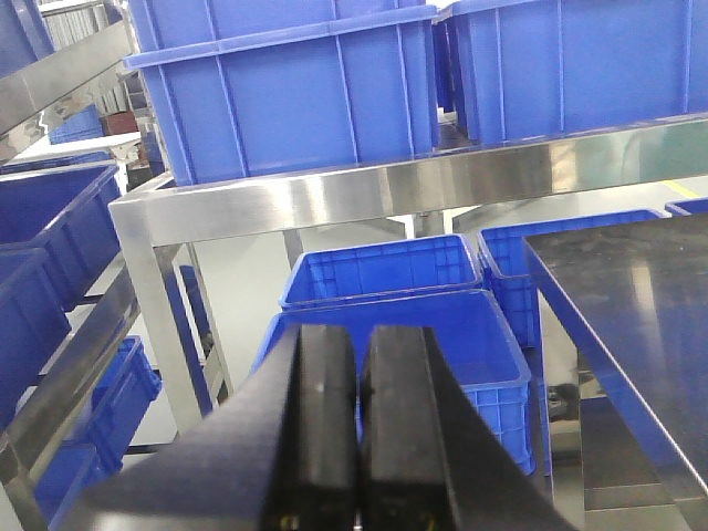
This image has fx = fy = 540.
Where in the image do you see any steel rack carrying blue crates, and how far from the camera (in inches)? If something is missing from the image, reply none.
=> x=288, y=95, 24.5 inches
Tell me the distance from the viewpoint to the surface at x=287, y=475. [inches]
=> 3.0
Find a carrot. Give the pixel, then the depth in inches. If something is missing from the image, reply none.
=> none
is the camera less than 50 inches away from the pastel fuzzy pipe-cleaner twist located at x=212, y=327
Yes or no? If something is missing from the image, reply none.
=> none
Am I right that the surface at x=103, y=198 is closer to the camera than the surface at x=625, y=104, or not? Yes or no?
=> No.
